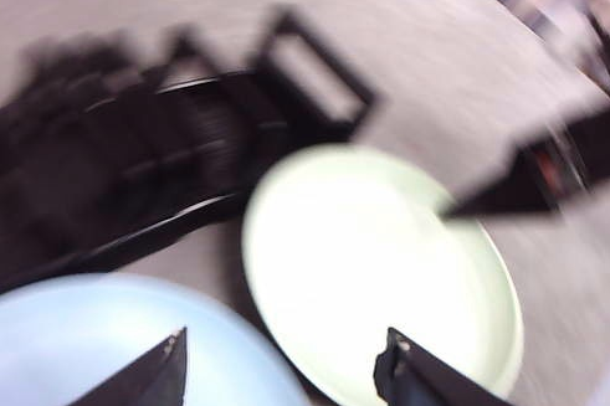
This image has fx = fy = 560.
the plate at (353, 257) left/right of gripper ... Right
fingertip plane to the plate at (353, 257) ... 0.28 m
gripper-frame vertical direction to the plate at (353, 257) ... Down
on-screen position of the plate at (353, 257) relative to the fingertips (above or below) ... Above
